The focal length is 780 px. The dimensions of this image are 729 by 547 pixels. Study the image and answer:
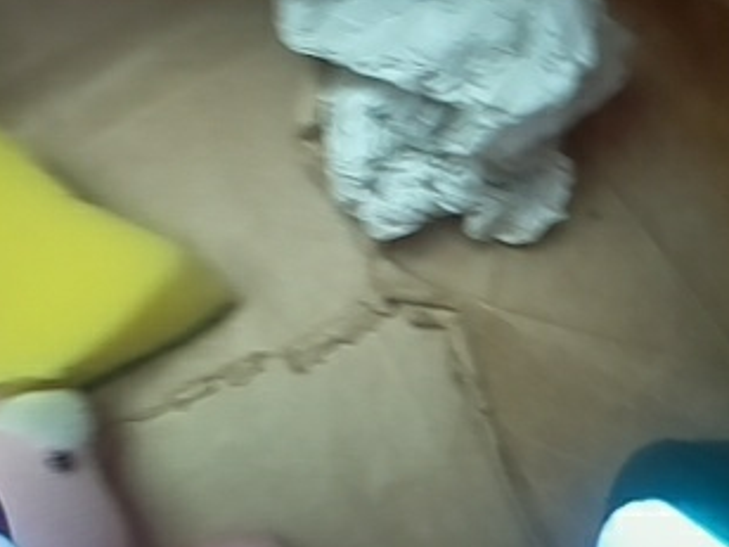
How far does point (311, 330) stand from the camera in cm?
15.7

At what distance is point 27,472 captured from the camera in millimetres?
121

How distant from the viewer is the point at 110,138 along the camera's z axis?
16.6cm

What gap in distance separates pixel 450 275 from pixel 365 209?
0.89 inches

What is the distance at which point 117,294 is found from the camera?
13.2 centimetres

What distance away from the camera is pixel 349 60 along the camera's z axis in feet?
0.469

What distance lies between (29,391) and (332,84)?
0.268ft

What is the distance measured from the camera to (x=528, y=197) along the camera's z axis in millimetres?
157

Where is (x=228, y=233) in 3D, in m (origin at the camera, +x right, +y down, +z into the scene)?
(-0.028, -0.008, 0.161)

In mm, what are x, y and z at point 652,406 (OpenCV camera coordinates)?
(56, 26, 157)

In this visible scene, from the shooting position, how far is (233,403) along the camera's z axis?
6.05 inches

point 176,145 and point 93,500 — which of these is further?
point 176,145

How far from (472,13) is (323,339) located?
68 millimetres

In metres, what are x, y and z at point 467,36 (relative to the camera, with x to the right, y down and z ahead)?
(0.017, -0.039, 0.131)

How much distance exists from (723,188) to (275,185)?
9.1 centimetres

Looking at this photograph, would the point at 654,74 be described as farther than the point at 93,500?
Yes

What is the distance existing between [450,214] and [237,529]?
0.075 metres

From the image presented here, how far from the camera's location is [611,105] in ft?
0.551

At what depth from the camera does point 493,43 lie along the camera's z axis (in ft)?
0.426

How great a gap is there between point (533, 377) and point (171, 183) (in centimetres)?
8.4
